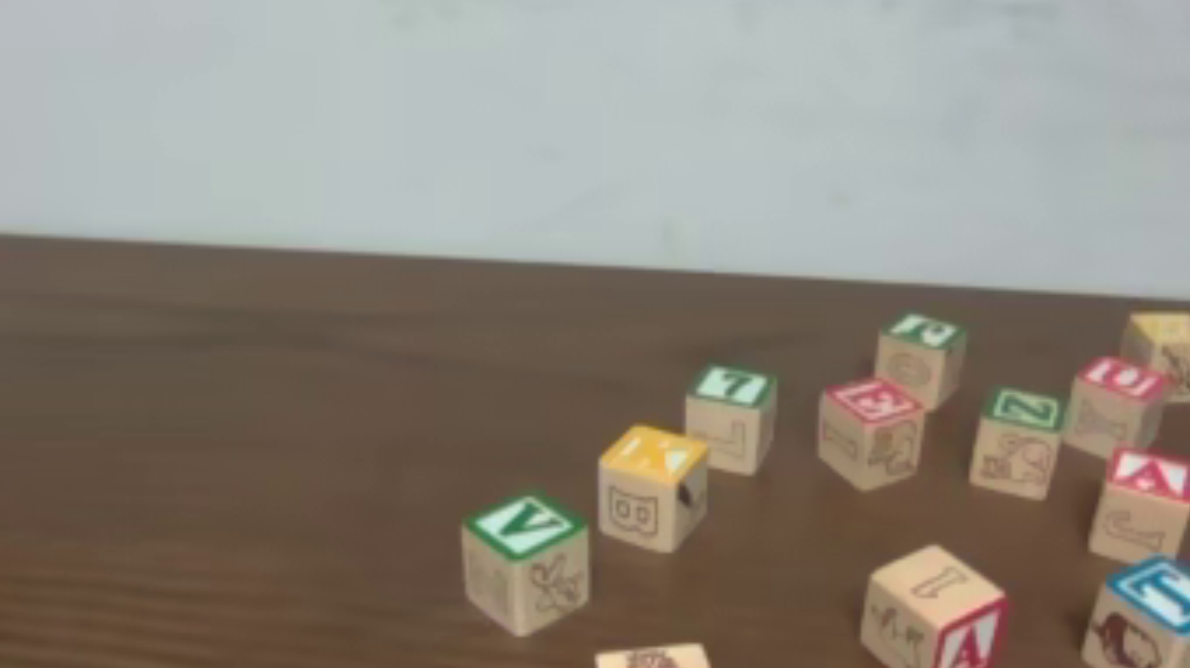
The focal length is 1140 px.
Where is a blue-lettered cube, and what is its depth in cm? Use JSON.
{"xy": [1160, 631], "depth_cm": 33.1}
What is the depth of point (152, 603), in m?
0.374
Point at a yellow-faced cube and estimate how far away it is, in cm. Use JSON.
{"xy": [652, 459], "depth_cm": 39.8}
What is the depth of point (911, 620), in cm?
33.7
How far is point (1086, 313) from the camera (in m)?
0.586
